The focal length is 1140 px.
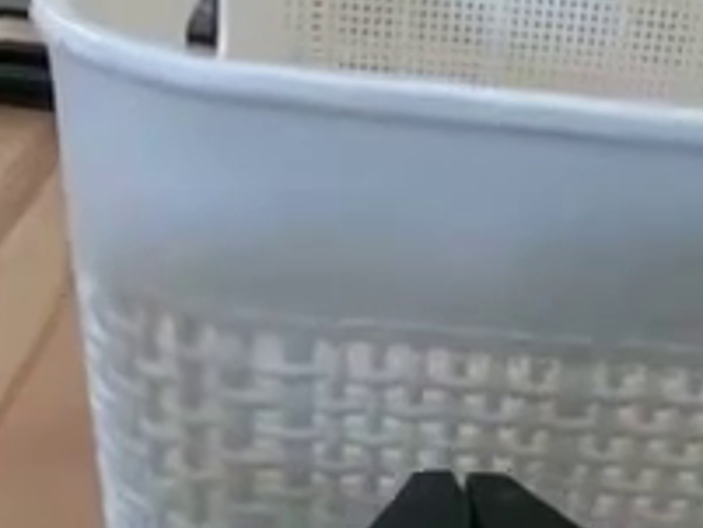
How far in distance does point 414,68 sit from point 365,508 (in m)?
0.271

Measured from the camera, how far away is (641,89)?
0.372 meters

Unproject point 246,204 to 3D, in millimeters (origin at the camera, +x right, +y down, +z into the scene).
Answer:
(-9, -5, 97)

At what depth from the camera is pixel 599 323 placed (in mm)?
101

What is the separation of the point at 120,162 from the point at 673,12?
302 mm

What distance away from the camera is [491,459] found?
4.30 inches

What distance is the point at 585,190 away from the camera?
0.094 meters

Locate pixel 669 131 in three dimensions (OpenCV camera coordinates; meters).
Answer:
(0.025, -0.010, 0.091)

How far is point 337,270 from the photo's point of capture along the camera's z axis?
9.9cm

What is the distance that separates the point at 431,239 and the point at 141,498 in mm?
42

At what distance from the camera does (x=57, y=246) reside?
0.530 m

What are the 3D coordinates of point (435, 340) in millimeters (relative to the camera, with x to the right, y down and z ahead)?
(8, 7, 102)

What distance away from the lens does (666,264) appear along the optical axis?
0.319 ft

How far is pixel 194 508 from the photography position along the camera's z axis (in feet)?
0.373

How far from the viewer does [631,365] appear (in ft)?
0.336
